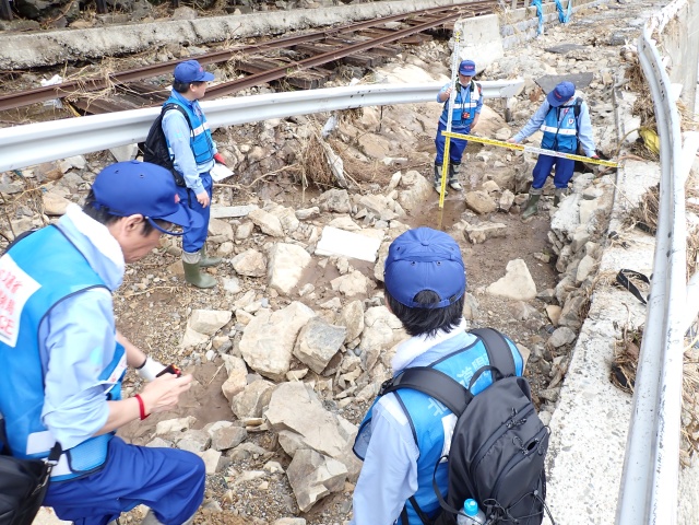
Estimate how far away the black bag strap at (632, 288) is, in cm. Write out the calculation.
Endpoints: (616, 275), (647, 302)
Actual size ≈ 26.1 cm
Size in pixels = √((647 − 616)² + (302 − 275)²) = 41 px
Focal length ≈ 510 px
Depth = focal length × actual size ÷ size in pixels = 510 × 26.1 ÷ 41 = 324.7 cm
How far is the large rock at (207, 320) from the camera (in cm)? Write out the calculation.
Endpoints: (188, 319), (229, 322)
Actual size ≈ 29.9 cm
Size in pixels = √((229 − 188)² + (322 − 319)²) = 41 px
Depth = focal length × actual size ÷ size in pixels = 510 × 29.9 ÷ 41 = 371.9 cm
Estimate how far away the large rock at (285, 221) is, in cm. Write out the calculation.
Endpoints: (277, 205), (295, 230)
Actual size ≈ 29.7 cm
Size in pixels = √((295 − 277)² + (230 − 205)²) = 31 px
Depth = focal length × actual size ÷ size in pixels = 510 × 29.7 ÷ 31 = 488.6 cm
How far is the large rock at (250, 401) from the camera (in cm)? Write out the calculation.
Endpoints: (260, 379), (241, 419)
Actual size ≈ 27.5 cm
Size in pixels = √((260 − 241)² + (419 − 379)²) = 44 px
Depth = focal length × actual size ÷ size in pixels = 510 × 27.5 ÷ 44 = 318.8 cm
